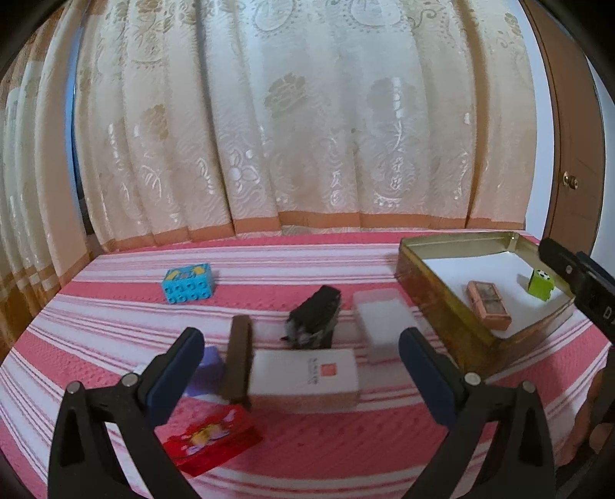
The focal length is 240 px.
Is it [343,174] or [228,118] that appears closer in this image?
[228,118]

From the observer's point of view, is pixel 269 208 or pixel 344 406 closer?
pixel 344 406

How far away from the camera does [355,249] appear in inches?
15.15

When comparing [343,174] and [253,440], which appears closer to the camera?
[253,440]

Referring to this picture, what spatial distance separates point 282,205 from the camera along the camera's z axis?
447 mm

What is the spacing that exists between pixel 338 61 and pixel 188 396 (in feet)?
1.64

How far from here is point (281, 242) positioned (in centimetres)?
42.0

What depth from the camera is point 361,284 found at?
296 mm

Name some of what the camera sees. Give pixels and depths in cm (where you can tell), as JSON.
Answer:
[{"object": "green block", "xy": [541, 284]}, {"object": "blue brick", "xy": [188, 283], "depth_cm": 26.8}, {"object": "white box", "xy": [304, 378], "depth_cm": 15.2}, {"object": "small orange frame block", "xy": [488, 305], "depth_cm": 19.6}, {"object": "brown bar", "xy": [238, 357], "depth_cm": 17.2}, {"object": "cream curtain", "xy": [288, 134], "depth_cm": 37.4}]

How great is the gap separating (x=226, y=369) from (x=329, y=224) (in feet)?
1.13

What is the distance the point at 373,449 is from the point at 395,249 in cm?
32.3

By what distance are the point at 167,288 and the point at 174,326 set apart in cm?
5.2

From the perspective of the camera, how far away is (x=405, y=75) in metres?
0.29

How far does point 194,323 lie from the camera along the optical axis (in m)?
0.24

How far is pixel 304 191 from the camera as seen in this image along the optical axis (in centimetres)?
42.4

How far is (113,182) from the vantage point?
1.190 ft

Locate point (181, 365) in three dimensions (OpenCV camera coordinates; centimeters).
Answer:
(-4.7, 4.1, 7.7)

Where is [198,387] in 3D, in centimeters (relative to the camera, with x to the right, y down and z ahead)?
(-8.1, 9.8, 15.4)
